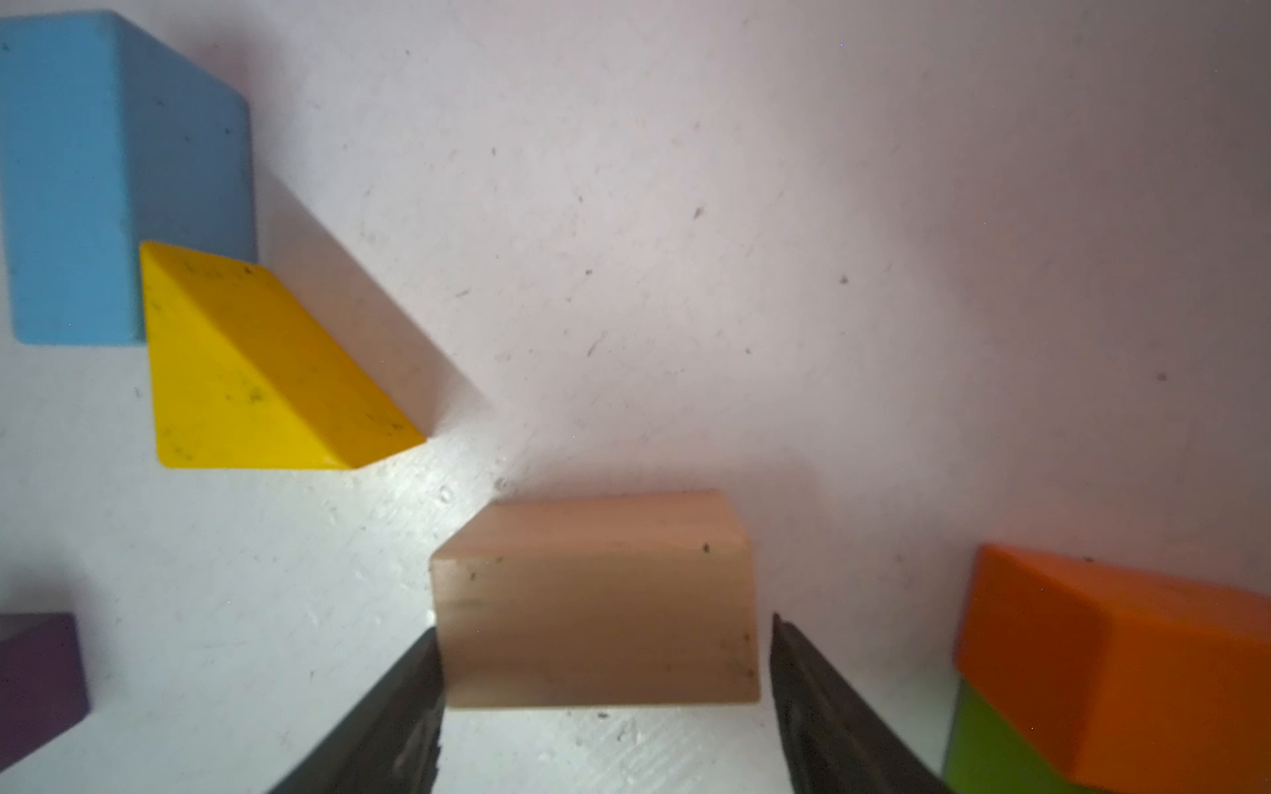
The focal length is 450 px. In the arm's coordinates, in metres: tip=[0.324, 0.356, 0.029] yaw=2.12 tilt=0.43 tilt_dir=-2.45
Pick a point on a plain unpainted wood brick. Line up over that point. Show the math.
Plain unpainted wood brick: pixel (593, 597)
Spot straight below the gripper: (620, 650)
Offset right in the image ≈ -0.004 m
Offset up in the image ≈ 0.018 m
Image right, in the arm's axes = (cos(yaw), sin(yaw)) = (cos(2.12), sin(2.12)) = (-0.522, 0.853)
Image up, in the arm's axes = (-sin(yaw), cos(yaw)) = (-0.853, -0.522)
Move = offset right × image right + offset up × image up = -0.004 × (-0.522, 0.853) + 0.018 × (-0.853, -0.522) = (-0.013, -0.013) m
Target = tip + move = (0.324, 0.356) + (-0.013, -0.013) = (0.311, 0.343) m
Distance to move = √((-0.013)² + (-0.013)²) = 0.018 m
Already lined up (within 0.02 m)? 0.018 < 0.02, so yes
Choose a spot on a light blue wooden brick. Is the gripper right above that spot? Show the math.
Light blue wooden brick: pixel (126, 133)
Spot straight below the gripper: (620, 650)
Offset right in the image ≈ -0.098 m
Offset up in the image ≈ 0.099 m
Image right, in the arm's axes = (cos(yaw), sin(yaw)) = (cos(2.12), sin(2.12)) = (-0.522, 0.853)
Image up, in the arm's axes = (-sin(yaw), cos(yaw)) = (-0.853, -0.522)
Move = offset right × image right + offset up × image up = -0.098 × (-0.522, 0.853) + 0.099 × (-0.853, -0.522) = (-0.033, -0.135) m
Target = tip + move = (0.324, 0.356) + (-0.033, -0.135) = (0.291, 0.221) m
Distance to move = √((-0.033)² + (-0.135)²) = 0.139 m
Lined up (within 0.02 m)? 0.139 ≥ 0.02, so no
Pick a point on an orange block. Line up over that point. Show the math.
Orange block: pixel (1119, 663)
Spot straight below the gripper: (620, 650)
Offset right in the image ≈ 0.085 m
Offset up in the image ≈ 0.010 m, after correcting for the viewing angle (in raw pixels, the point is below the landing spot)
Image right, in the arm's axes = (cos(yaw), sin(yaw)) = (cos(2.12), sin(2.12)) = (-0.522, 0.853)
Image up, in the arm's axes = (-sin(yaw), cos(yaw)) = (-0.853, -0.522)
Move = offset right × image right + offset up × image up = 0.085 × (-0.522, 0.853) + 0.010 × (-0.853, -0.522) = (-0.053, 0.067) m
Target = tip + move = (0.324, 0.356) + (-0.053, 0.067) = (0.271, 0.423) m
Distance to move = √((-0.053)² + 0.067²) = 0.085 m
Already lined up (within 0.02 m)? 0.085 ≥ 0.02, so no
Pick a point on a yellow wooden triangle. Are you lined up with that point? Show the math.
Yellow wooden triangle: pixel (267, 398)
Spot straight below the gripper: (620, 650)
Offset right in the image ≈ -0.069 m
Offset up in the image ≈ 0.049 m
Image right, in the arm's axes = (cos(yaw), sin(yaw)) = (cos(2.12), sin(2.12)) = (-0.522, 0.853)
Image up, in the arm's axes = (-sin(yaw), cos(yaw)) = (-0.853, -0.522)
Move = offset right × image right + offset up × image up = -0.069 × (-0.522, 0.853) + 0.049 × (-0.853, -0.522) = (-0.006, -0.084) m
Target = tip + move = (0.324, 0.356) + (-0.006, -0.084) = (0.318, 0.272) m
Distance to move = √((-0.006)² + (-0.084)²) = 0.084 m
Lined up (within 0.02 m)? 0.084 ≥ 0.02, so no
